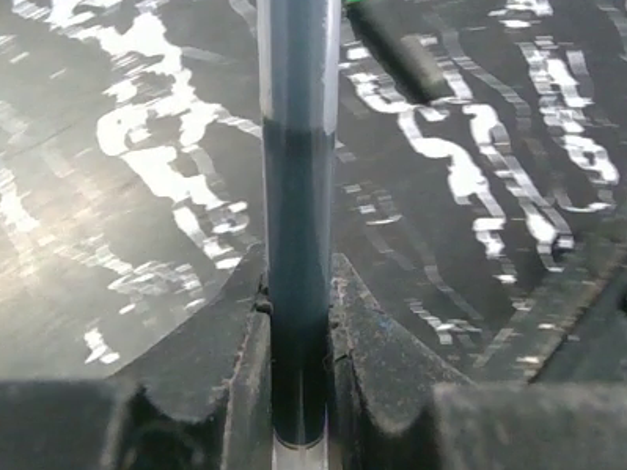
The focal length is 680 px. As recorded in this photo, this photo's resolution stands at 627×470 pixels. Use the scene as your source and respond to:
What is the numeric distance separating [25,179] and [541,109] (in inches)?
12.63

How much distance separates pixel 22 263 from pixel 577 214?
32.9 cm

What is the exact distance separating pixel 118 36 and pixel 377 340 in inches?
10.72

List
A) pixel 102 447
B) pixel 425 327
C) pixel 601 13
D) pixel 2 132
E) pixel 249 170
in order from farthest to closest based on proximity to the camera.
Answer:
pixel 601 13 > pixel 425 327 > pixel 249 170 > pixel 2 132 > pixel 102 447

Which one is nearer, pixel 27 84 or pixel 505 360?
pixel 27 84

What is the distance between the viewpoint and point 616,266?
1.447 ft

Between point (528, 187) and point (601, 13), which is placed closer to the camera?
point (528, 187)

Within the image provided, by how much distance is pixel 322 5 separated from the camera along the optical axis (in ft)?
0.26

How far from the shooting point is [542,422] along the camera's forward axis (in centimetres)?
3.4

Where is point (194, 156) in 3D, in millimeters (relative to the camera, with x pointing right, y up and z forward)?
(-58, 38, 326)

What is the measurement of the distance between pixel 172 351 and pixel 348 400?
0.03 meters

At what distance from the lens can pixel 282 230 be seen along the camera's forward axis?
9.5 centimetres

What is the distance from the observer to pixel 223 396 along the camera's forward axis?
7.4 cm

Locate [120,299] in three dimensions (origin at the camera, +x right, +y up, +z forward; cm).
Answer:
(-8.3, -2.7, 29.5)

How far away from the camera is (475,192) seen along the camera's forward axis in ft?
1.32

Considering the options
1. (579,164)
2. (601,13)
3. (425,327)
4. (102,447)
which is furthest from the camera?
(601,13)

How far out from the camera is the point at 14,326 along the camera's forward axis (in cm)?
27.4

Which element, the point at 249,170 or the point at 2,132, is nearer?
the point at 2,132

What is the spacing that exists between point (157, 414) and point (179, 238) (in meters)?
0.28

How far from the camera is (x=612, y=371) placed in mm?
416

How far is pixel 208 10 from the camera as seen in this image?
348mm

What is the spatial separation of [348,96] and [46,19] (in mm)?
160

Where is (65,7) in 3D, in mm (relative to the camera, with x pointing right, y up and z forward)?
(-118, 108, 313)
